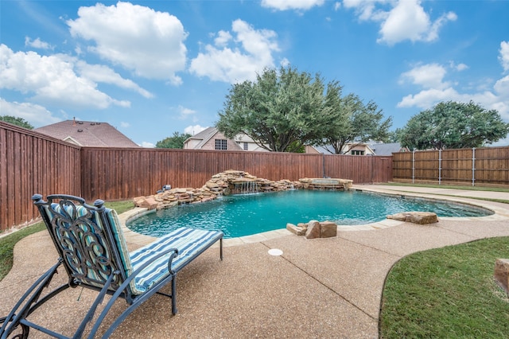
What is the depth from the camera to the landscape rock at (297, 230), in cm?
373.6
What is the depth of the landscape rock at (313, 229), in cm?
348.0
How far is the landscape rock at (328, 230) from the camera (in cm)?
352.1
